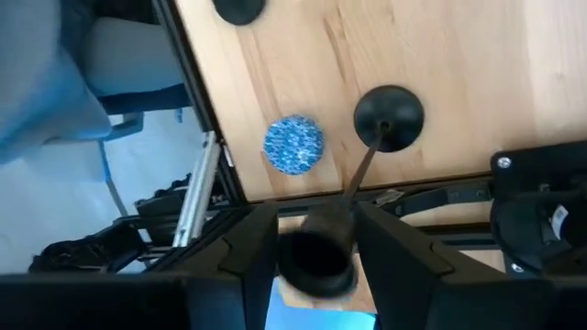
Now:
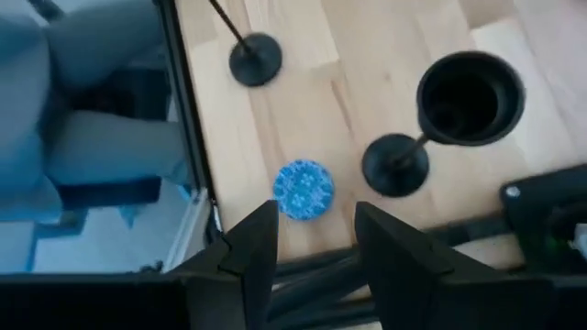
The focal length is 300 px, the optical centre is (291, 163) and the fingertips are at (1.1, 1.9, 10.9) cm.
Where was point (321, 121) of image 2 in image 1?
[313, 67]
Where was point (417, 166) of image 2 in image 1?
[410, 123]
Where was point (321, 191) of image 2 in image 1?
[307, 151]
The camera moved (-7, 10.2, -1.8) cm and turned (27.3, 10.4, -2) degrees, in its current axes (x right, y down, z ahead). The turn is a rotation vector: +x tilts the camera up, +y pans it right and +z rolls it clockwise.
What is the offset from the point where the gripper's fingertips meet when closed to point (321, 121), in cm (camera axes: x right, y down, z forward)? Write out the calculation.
In image 1: (313, 67)
Lens distortion: small
Corrected for the turn = (313, 67) rotated by (-27.3, -10.4, 2) degrees = (258, 214)
Parallax in y = 214 − 121 = 93 px
Pixels from centre = 214 − 163 = 51 px
Depth = (focal length × move down − pixels from centre × move ahead) / parallax = (300 × 10.2 − 51 × (-1.8)) / 93 = (3060 − (-91.8)) / 93 = 3151.8 / 93 = 33.9 cm
Right of the camera = (x − centre x) × depth / focal length = (321 − 291) × 33.9 / 300 = 3.4 cm
Down from the camera = (y − centre y) × depth / focal length = (121 − 163) × 33.9 / 300 = -4.7 cm
Offset = (right, down, depth) − fingertips = (3.4, -4.7, 33.9) − (1.1, 1.9, 10.9) = (2.3, -6.6, 23.0) cm
Between the fingers? no
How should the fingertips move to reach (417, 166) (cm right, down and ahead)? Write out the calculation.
In image 1: (410, 123)
Lens distortion: small
Corrected for the turn = (410, 123) rotated by (-27.3, -10.4, 2) degrees = (353, 272)
Parallax in y = 272 − 166 = 106 px
Pixels from centre = 272 − 163 = 109 px
Depth = (focal length × move down − pixels from centre × move ahead) / parallax = (300 × 10.2 − 109 × (-1.8)) / 106 = (3060 − (-196.2)) / 106 = 3256.2 / 106 = 30.7 cm
Right of the camera = (x − centre x) × depth / focal length = (417 − 291) × 30.7 / 300 = 12.9 cm
Down from the camera = (y − centre y) × depth / focal length = (166 − 163) × 30.7 / 300 = 0.3 cm
Offset = (right, down, depth) − fingertips = (12.9, 0.3, 30.7) − (1.1, 1.9, 10.9) = (11.8, -1.6, 19.8) cm
Between the fingers? no
